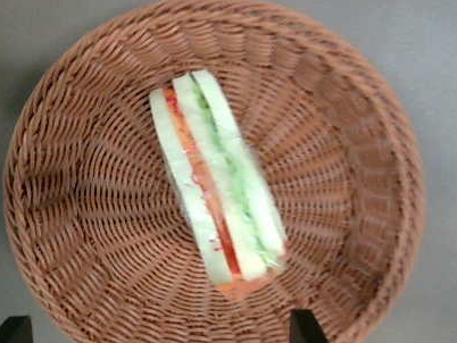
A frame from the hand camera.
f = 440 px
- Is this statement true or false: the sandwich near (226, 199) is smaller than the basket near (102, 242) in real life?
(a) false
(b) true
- (b)
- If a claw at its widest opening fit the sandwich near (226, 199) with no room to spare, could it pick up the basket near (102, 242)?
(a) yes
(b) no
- (b)
